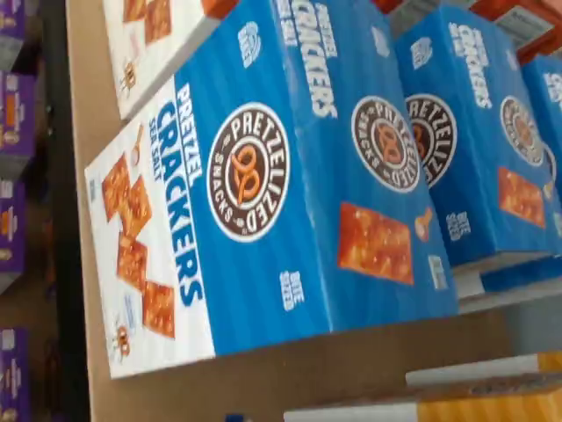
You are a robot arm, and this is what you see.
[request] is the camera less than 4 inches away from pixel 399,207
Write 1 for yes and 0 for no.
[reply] 0
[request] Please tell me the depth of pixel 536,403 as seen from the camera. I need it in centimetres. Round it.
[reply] 24 centimetres
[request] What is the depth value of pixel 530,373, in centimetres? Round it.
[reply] 36 centimetres
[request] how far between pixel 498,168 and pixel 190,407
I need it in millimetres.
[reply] 245 millimetres
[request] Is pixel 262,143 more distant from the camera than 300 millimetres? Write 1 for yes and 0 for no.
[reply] 0
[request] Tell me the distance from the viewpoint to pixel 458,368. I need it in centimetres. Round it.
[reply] 43 centimetres
